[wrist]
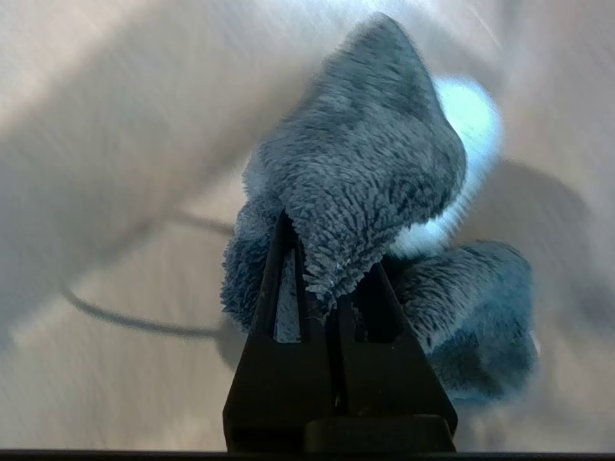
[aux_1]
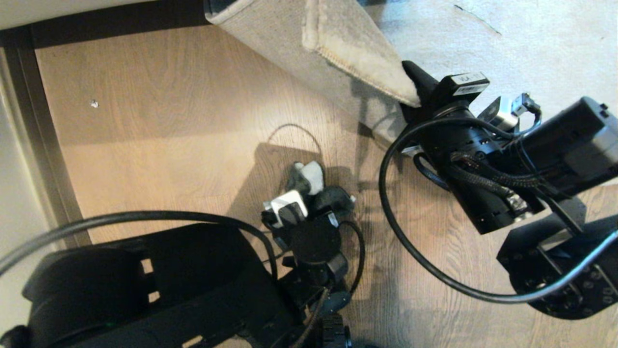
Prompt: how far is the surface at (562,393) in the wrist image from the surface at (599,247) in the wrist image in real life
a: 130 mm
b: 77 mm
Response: b

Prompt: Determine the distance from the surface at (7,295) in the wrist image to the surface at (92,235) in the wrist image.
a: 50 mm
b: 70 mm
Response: b

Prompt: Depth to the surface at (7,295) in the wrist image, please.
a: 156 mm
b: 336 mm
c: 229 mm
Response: c

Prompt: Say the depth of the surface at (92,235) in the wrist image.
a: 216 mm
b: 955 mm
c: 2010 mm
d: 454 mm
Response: a

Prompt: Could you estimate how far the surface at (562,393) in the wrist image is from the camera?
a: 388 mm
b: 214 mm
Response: b

